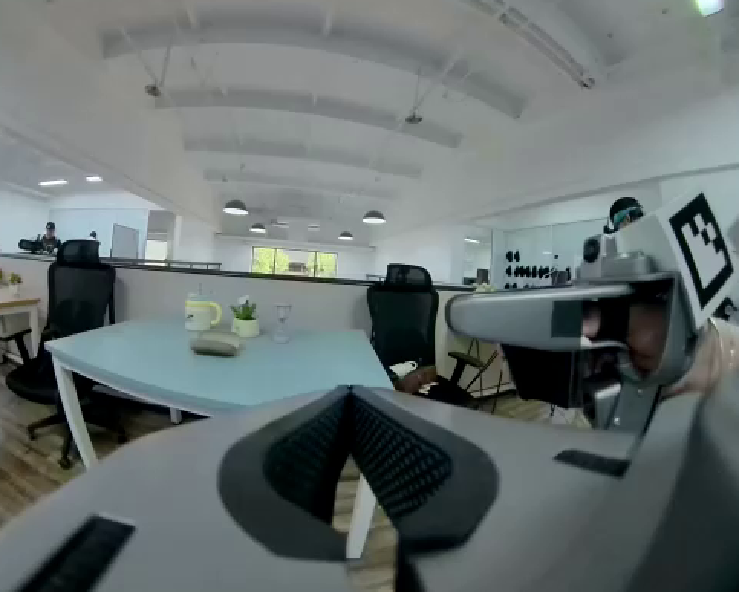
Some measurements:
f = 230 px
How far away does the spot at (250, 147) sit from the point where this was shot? 377.5 centimetres
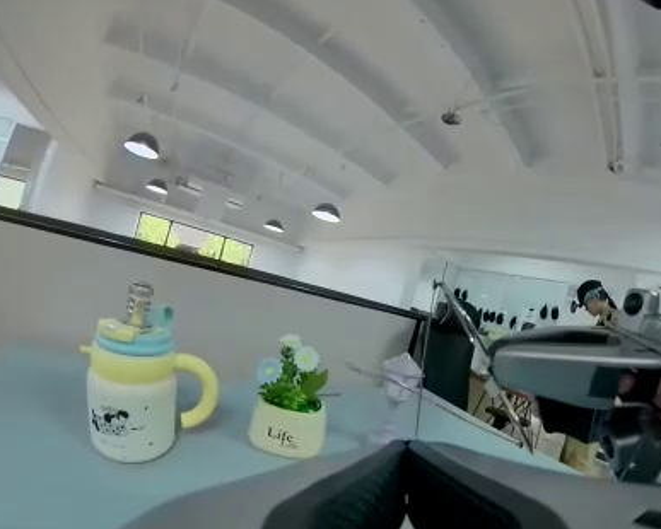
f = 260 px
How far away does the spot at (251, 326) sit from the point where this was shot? 71.5 centimetres
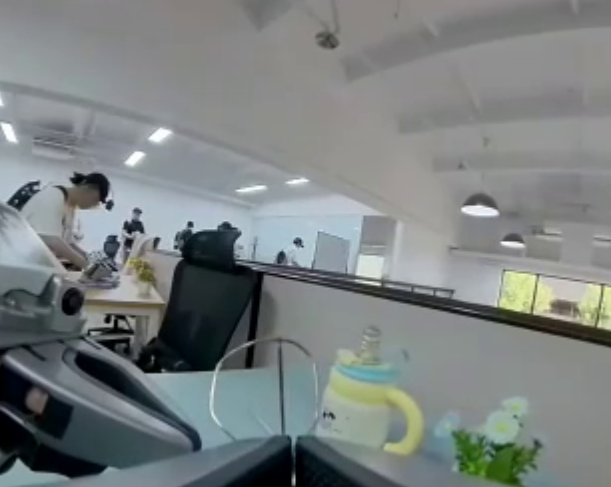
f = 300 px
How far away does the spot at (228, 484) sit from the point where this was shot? 6.2 centimetres
